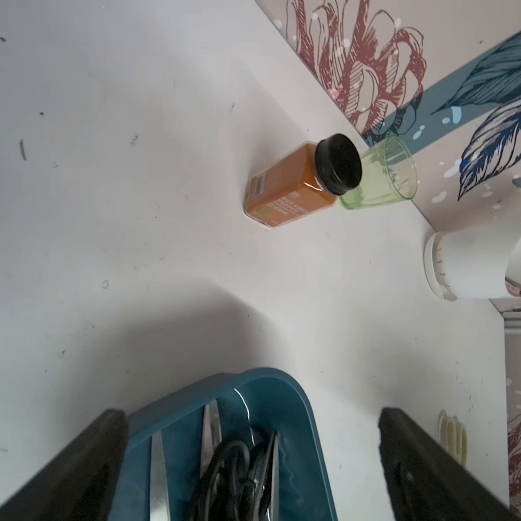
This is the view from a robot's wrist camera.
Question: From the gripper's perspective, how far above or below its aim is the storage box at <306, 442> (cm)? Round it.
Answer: In the gripper's own frame, the storage box at <306, 442>'s up/down displacement from the approach line is 13 cm down.

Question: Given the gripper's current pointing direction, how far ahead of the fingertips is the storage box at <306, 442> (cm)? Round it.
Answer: The gripper's remaining advance to be level with the storage box at <306, 442> is 7 cm.

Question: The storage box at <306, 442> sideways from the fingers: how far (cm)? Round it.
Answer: The sideways correction needed to align the end effector with the storage box at <306, 442> is 4 cm to the right.

